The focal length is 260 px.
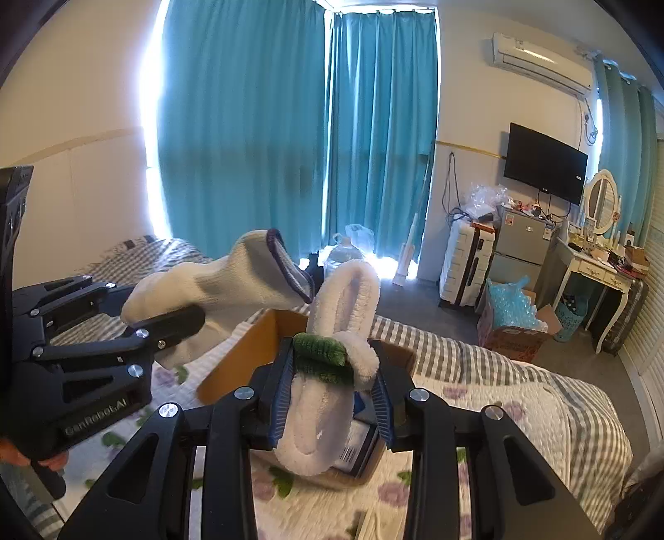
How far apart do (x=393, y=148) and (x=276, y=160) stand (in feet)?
3.13

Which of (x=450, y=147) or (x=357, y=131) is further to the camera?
(x=357, y=131)

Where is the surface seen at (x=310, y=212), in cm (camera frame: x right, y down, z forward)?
(-17.4, -55.2, 208.4)

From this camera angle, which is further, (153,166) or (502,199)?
(502,199)

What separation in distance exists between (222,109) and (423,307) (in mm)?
1798

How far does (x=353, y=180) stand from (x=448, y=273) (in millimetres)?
1111

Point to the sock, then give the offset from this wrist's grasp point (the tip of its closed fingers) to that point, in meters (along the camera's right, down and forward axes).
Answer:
(216, 287), offset (-0.070, -0.032, 0.012)

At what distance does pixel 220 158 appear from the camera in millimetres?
1120

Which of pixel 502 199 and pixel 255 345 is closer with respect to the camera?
pixel 255 345

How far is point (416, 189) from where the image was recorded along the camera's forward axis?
6.383 ft

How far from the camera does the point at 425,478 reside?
4.3 cm

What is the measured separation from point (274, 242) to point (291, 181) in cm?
175.9

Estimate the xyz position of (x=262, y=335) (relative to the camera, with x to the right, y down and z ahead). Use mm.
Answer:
(-102, 84, 363)

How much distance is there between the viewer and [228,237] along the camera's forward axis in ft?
4.42

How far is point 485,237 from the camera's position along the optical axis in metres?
1.40

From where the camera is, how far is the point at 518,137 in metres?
1.24

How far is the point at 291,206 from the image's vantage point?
1810 millimetres

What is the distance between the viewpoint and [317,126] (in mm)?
1812
